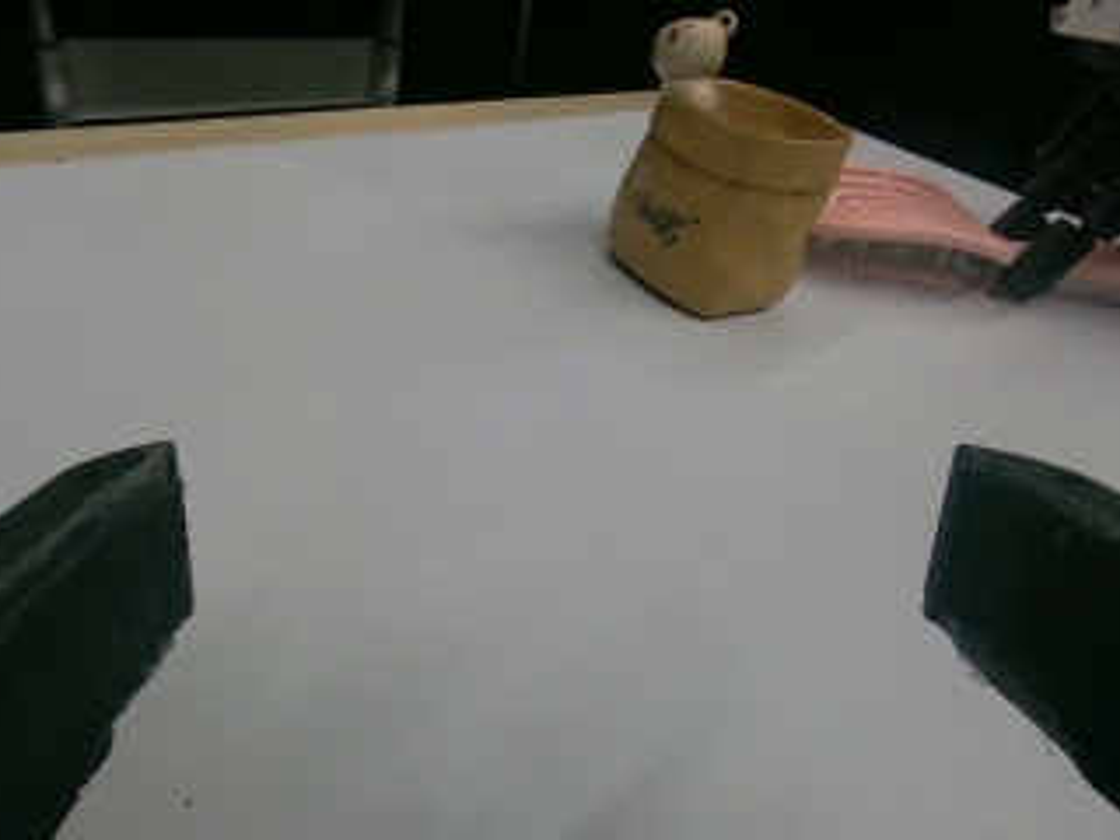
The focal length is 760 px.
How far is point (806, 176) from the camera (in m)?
0.285
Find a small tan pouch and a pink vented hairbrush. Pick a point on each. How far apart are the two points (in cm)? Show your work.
Small tan pouch: at (733, 169), depth: about 28.2 cm
Pink vented hairbrush: at (894, 232), depth: about 35.9 cm
Difference across the image: about 10.1 cm
Depth difference = 35.9 - 28.2 = 7.7 cm
Distance = sqrt(difference across the image^2 + depth difference^2) = sqrt(10.1^2 + 7.7^2) = 12.7 cm
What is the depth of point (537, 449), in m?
0.236
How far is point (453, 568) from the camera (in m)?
0.194
